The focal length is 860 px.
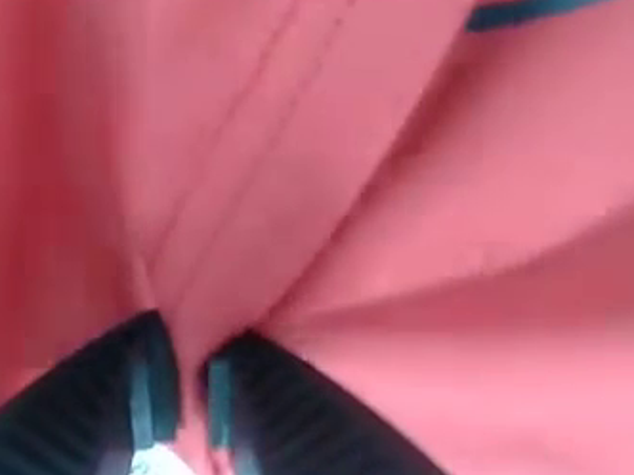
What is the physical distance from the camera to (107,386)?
0.110 meters

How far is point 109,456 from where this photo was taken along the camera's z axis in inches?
4.02

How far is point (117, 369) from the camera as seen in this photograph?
4.50 inches

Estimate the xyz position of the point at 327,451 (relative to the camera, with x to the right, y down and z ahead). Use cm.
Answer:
(0.1, 2.4, 10.0)

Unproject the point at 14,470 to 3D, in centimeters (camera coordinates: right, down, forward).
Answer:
(-3.3, 2.6, 9.4)

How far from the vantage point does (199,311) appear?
0.420 ft

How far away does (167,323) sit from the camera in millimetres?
128

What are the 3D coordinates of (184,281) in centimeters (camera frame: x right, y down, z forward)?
(-2.0, 0.7, 12.7)

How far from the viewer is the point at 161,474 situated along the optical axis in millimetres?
138

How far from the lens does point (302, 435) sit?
10.3cm

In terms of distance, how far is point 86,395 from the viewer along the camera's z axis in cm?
10.8

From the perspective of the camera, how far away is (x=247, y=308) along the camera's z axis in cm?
12.9
